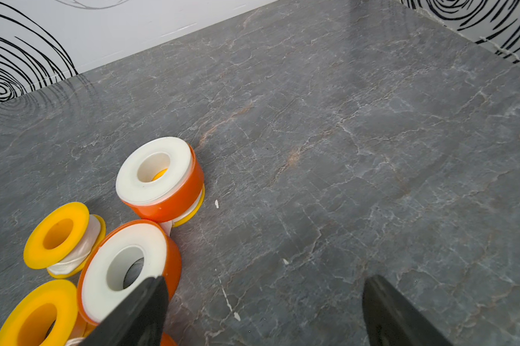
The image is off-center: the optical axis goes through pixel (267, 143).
Could you estimate how far the roll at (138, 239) is from the gripper's fingertips in each direction? Please give signed x, y, z in centimetres, where the axes are x right, y down, z forward.
Answer:
(-10.3, 2.3, 11.4)
